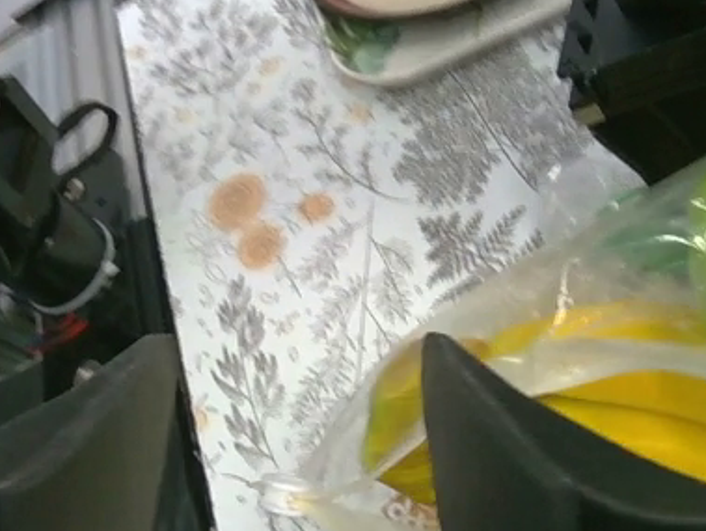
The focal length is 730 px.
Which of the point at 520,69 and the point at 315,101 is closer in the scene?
the point at 520,69

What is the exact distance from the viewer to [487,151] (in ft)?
1.290

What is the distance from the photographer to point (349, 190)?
1.356ft

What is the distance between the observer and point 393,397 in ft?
0.747

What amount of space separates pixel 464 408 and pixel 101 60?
54.1 cm

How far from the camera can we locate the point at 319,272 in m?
0.395

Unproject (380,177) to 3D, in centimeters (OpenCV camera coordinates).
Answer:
(1.5, -4.9, 41.0)

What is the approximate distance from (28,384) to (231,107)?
0.218m

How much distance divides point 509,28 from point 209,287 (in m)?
0.225

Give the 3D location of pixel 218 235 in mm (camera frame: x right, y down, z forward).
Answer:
(-80, -18, 433)

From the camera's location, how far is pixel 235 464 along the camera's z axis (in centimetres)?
35.7

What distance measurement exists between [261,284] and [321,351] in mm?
58

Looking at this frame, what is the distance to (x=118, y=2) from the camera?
61.9 cm

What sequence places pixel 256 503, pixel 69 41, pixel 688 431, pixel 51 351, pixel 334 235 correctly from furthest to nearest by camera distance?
pixel 69 41 > pixel 51 351 > pixel 334 235 > pixel 256 503 > pixel 688 431

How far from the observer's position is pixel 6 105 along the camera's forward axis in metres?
0.344

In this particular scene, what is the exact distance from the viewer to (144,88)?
0.529 meters

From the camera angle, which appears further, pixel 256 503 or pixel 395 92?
pixel 395 92

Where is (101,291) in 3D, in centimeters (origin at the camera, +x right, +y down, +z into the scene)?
(-15.0, 1.6, 42.8)

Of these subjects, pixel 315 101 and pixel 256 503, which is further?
pixel 315 101

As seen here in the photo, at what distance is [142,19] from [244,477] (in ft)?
1.279

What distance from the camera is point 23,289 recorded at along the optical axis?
1.331ft

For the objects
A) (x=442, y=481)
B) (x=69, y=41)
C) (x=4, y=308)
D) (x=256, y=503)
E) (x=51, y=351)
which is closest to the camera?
(x=442, y=481)

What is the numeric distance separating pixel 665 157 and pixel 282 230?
8.34 inches
